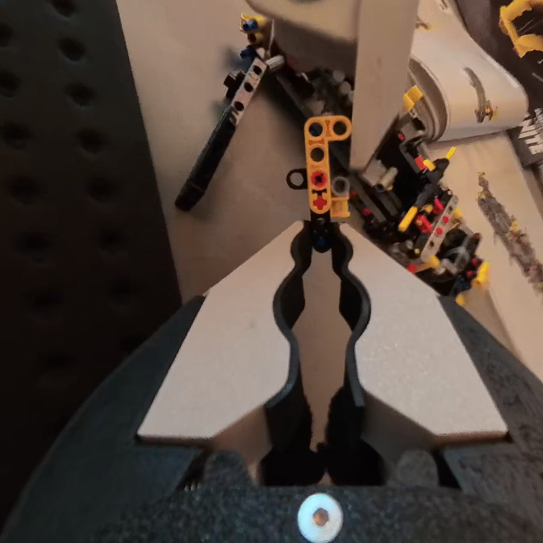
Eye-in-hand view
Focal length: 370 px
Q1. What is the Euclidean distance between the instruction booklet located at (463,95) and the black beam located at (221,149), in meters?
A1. 0.257 meters

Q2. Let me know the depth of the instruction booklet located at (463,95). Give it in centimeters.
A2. 31.5 centimeters

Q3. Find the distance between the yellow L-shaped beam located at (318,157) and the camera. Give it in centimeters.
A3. 12.5 centimeters

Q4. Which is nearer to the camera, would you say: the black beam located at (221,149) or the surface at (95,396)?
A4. the surface at (95,396)

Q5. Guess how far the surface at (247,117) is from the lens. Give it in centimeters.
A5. 23.4 centimeters

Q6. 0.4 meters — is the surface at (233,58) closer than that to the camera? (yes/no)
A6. yes

